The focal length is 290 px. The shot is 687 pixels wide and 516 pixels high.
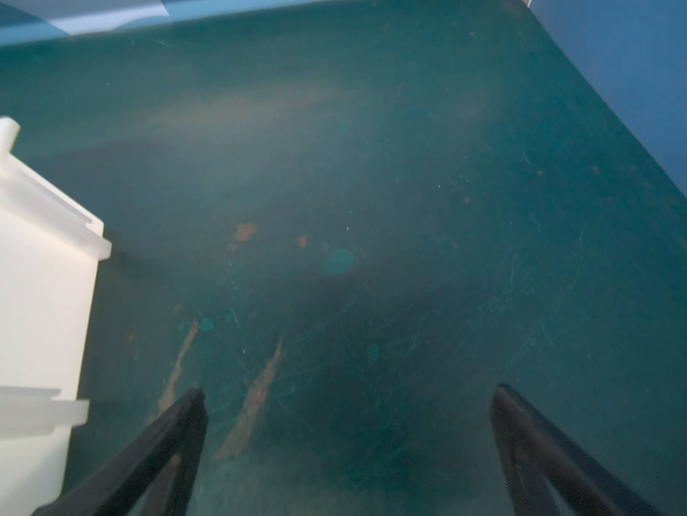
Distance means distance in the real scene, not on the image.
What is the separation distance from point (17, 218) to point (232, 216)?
0.341 ft

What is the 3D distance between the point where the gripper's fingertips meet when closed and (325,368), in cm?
6.7

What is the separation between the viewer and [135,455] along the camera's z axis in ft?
0.227

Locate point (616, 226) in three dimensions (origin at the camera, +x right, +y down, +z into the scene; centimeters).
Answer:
(18.1, -2.0, 19.3)

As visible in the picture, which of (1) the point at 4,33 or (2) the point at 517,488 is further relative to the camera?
(1) the point at 4,33

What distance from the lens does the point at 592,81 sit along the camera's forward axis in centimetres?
24.8

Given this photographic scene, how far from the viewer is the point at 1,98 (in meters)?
0.265

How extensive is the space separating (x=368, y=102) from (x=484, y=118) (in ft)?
0.320

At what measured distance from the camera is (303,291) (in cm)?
18.0

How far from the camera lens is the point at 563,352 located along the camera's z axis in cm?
16.3

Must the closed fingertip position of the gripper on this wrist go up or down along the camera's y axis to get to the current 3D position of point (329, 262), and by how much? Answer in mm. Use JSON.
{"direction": "up", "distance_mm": 43}

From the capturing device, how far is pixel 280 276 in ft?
0.604

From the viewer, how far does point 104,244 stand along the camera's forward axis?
0.189 metres

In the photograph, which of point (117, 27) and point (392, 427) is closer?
point (392, 427)

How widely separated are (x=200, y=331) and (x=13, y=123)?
134 millimetres

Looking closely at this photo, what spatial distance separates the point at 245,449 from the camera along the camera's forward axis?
0.488 ft

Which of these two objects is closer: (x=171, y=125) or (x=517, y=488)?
(x=517, y=488)

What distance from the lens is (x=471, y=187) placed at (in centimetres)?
20.8

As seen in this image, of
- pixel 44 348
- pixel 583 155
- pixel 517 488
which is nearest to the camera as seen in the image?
pixel 517 488

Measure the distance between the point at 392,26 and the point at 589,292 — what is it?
0.291 m

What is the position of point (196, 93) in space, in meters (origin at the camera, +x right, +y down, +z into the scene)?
(-0.136, -0.143, 0.259)

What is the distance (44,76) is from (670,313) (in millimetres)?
539

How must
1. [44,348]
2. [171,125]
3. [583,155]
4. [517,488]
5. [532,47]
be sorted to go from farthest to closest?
1. [532,47]
2. [171,125]
3. [583,155]
4. [44,348]
5. [517,488]

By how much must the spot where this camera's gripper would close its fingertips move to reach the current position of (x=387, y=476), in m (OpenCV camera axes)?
(0.023, 0.051, 0.046)

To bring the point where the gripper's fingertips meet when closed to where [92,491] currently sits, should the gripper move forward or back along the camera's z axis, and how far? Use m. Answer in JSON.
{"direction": "back", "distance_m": 0.036}

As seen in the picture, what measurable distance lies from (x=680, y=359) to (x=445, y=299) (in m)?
0.124

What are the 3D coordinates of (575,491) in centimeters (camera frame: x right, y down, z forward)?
(5.0, 4.6, 6.5)
